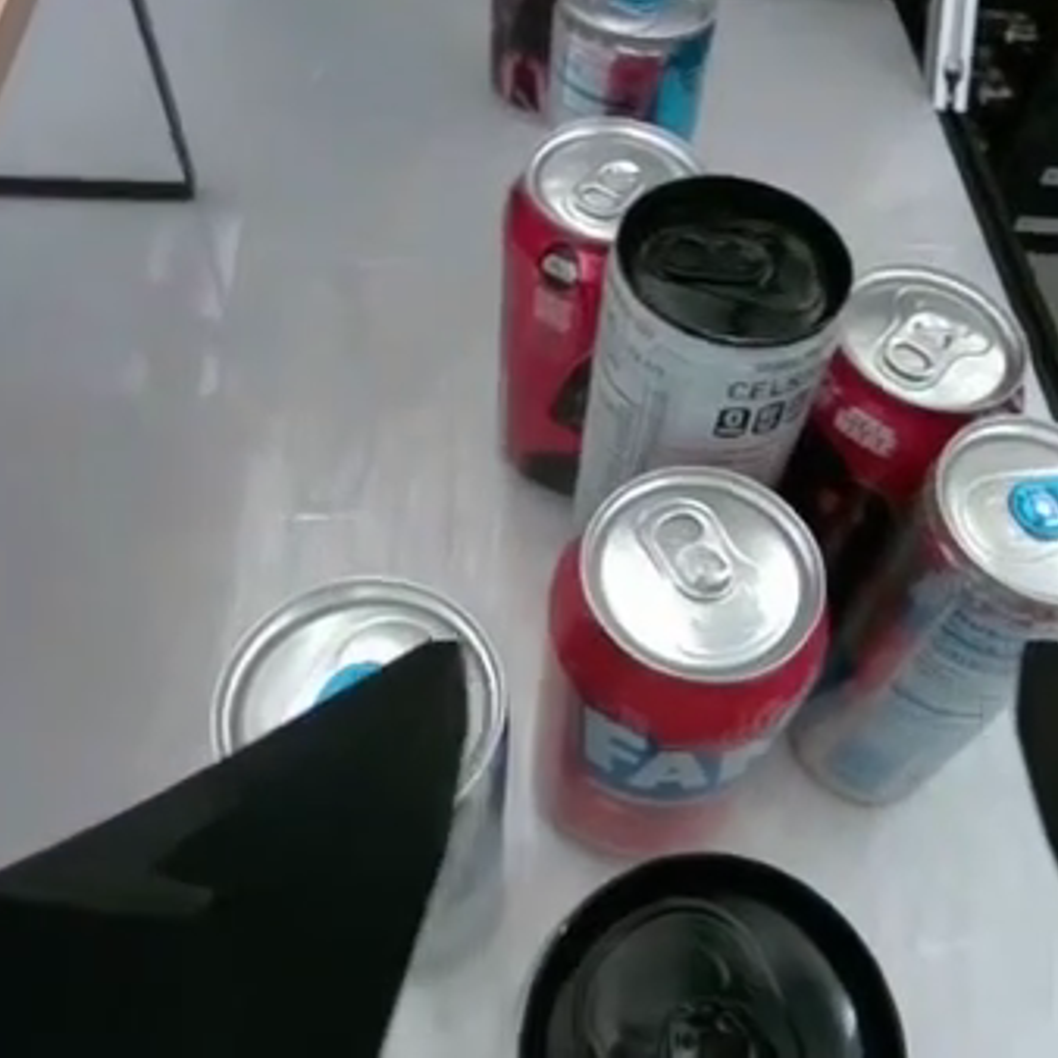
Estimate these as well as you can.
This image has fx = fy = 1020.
Prompt: For the quickest grab of the black can at pixel [705, 962], should the gripper parked at the left or right edge of the picture be used?
Response: Right.

Prompt: To bring the camera into contact with one of the black-topped can at pixel [727, 270] or the black can at pixel [705, 962], which needs less travel?
Response: The black can.

Prompt: Pulled directly away from the camera, would the black-topped can at pixel [727, 270] lead the way ahead of the black can at pixel [705, 962]?
Response: Yes.

